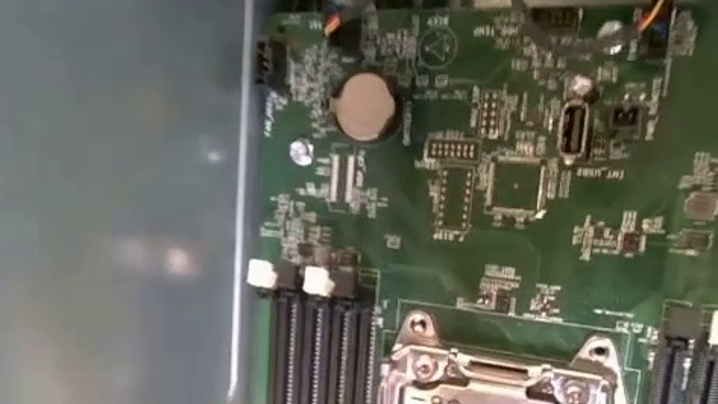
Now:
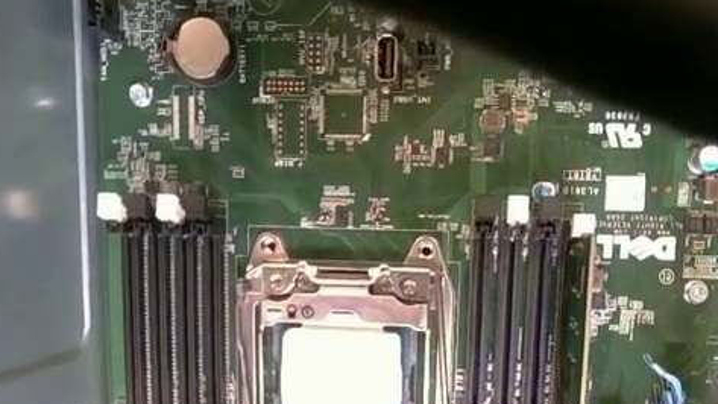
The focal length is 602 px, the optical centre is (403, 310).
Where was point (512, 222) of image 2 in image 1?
[715, 342]
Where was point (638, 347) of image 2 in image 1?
out of view
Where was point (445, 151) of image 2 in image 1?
[636, 237]
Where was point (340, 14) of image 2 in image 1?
[522, 70]
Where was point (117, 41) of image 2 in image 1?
[283, 96]
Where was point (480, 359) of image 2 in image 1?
out of view
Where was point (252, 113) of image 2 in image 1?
[414, 178]
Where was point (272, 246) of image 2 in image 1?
[422, 326]
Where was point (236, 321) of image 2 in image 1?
[377, 400]
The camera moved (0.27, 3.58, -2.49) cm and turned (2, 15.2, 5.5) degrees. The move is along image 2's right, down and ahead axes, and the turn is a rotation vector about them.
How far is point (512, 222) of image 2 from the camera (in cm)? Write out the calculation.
In image 1: (715, 342)
Lens distortion: small
Corrected for the turn = (715, 342) rotated by (-2, -15.2, -5.5) degrees = (536, 339)
Shift in y = 339 - 222 = 117 px
Pixels from centre = 339 - 310 = 29 px
Depth = (focal length · move down - pixels from centre · move ahead) / shift = (602 · 3.58 - 29 · (-2.49)) / 117 = (2155.16 - (-72.21)) / 117 = 2227.37 / 117 = 19.0 cm
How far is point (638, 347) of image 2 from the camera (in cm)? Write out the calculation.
In image 1: out of view, so can't triangulate
Depth ≈ 20.8 cm
